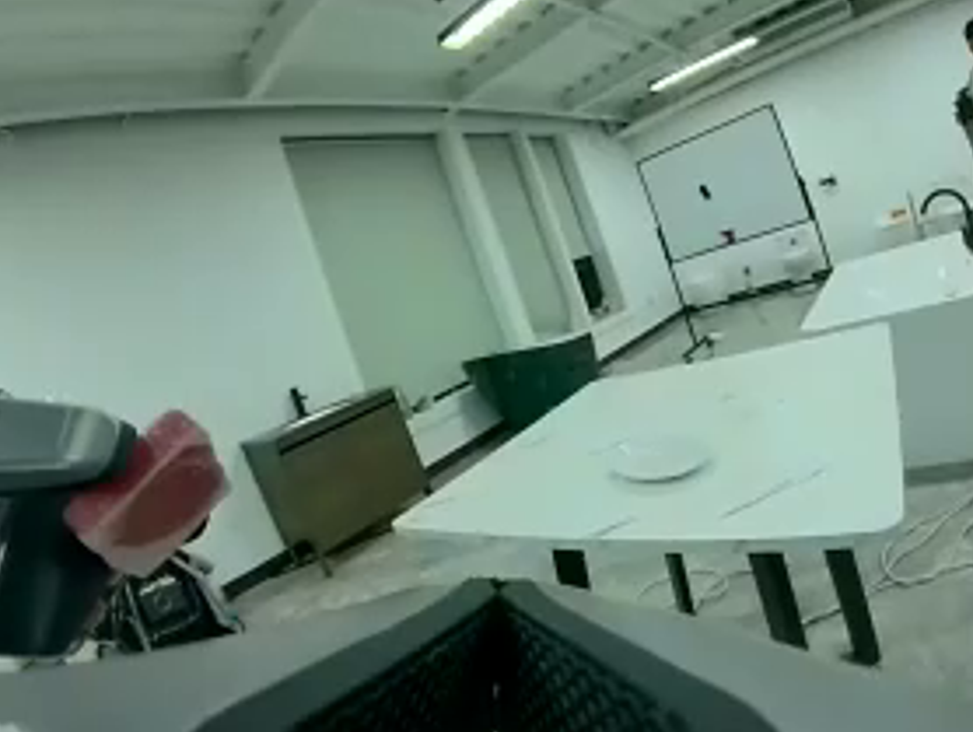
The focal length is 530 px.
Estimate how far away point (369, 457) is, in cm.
287.1
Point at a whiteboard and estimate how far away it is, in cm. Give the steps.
Location: (722, 190)
Edge pixels: (657, 209), (789, 163)
Span in the image = √((789 - 657)² + (209 - 163)²) = 140 px
Actual span ≈ 114.7 cm
Distance from the camera = focal length · actual span / span in the image = 530 · 114.7 / 140 = 434.2 cm
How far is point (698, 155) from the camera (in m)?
4.122
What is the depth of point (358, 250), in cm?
385.2
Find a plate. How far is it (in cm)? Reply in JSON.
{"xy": [645, 457], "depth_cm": 74.2}
